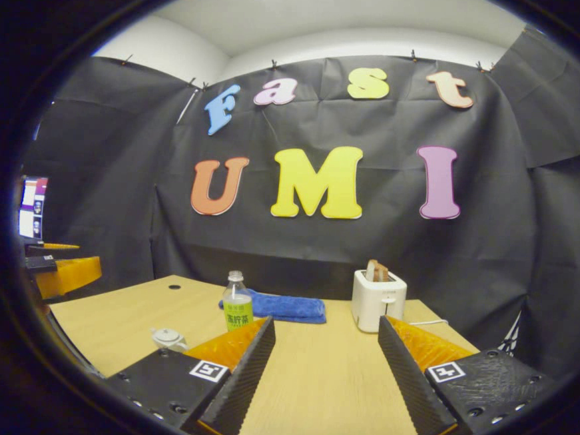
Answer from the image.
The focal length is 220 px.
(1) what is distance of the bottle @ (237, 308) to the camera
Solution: 394 millimeters
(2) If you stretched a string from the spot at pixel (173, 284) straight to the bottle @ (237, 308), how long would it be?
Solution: 698 millimeters
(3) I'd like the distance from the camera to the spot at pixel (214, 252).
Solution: 973 millimeters
